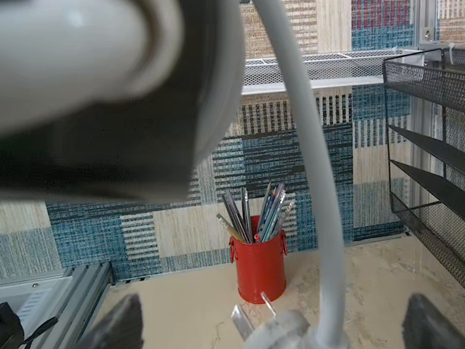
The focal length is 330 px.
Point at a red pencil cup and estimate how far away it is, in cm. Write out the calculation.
Position in the image: (259, 259)
Edge pixels: (237, 271), (283, 265)
Apparent span = √((283 - 237)² + (271 - 265)²) = 46 px
Actual span ≈ 8.6 cm
Depth = focal length · actual span / apparent span = 330 · 8.6 / 46 = 61.7 cm
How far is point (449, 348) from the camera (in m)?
0.07
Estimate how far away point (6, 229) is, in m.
0.71
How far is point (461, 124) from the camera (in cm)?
63.7
